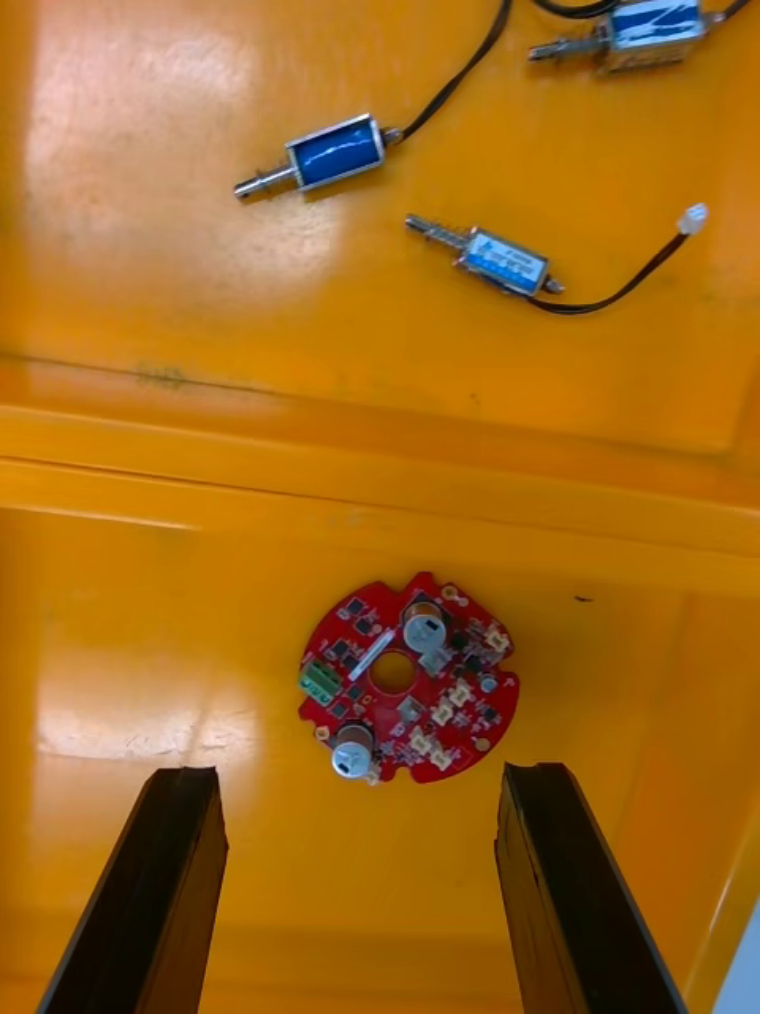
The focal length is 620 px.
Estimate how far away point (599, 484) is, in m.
0.188
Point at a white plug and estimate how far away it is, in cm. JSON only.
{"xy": [692, 219], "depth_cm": 22.4}
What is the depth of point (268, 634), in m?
0.264
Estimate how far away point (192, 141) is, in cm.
21.3
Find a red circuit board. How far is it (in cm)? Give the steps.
Position in the image: (475, 650)
Edge pixels: (330, 613), (490, 749)
Span in the image = √((490 − 330)² + (749 − 613)²) = 210 px
Real span ≈ 9.1 cm
Distance from the camera = focal length × real span ÷ span in the image = 620 × 9.1 ÷ 210 = 26.9 cm
